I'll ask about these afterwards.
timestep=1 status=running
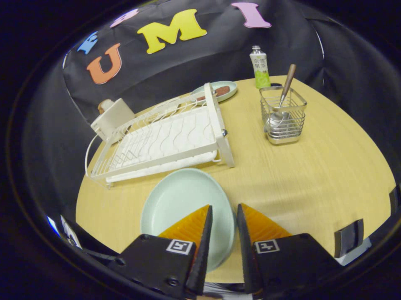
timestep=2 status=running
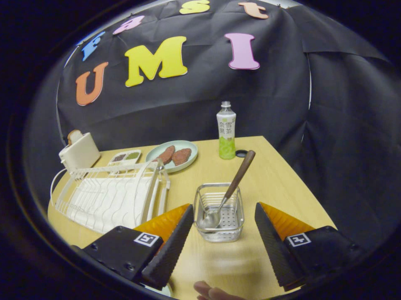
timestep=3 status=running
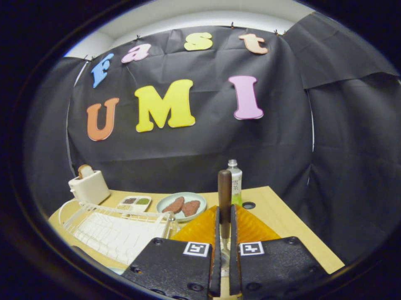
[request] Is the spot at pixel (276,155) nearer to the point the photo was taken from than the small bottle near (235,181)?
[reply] no
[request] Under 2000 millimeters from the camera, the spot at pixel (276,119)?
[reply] yes
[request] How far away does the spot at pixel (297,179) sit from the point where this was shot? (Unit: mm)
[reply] 685 millimeters
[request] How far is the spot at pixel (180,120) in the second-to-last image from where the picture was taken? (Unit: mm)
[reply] 695 millimeters
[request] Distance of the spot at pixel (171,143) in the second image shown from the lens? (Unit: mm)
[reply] 606 millimeters
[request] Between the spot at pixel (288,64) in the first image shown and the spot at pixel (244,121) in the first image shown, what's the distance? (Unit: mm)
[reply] 661 millimeters
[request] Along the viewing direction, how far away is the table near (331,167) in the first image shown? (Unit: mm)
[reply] 160 millimeters
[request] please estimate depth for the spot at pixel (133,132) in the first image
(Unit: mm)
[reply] 504 millimeters
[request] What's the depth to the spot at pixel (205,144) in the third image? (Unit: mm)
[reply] 718 millimeters
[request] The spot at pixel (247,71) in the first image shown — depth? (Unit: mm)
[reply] 608 millimeters
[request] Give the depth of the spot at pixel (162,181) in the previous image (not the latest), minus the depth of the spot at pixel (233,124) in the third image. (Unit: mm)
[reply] -314 millimeters
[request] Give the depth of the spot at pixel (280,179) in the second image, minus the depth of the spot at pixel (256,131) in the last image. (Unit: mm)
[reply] -365 millimeters
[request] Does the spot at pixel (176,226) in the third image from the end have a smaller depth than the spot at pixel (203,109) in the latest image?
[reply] yes
